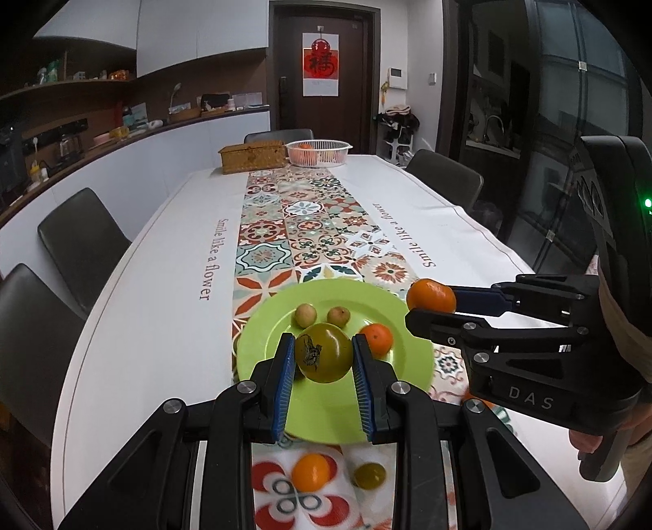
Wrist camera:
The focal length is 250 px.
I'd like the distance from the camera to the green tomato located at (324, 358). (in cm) About 11 centimetres
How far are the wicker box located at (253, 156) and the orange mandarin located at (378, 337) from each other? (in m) About 0.85 metres
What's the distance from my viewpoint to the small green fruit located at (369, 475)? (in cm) About 15 centimetres
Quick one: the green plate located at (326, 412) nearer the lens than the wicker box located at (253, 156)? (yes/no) Yes
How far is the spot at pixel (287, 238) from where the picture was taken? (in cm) About 48 centimetres
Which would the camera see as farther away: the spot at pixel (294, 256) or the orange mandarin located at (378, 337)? The spot at pixel (294, 256)
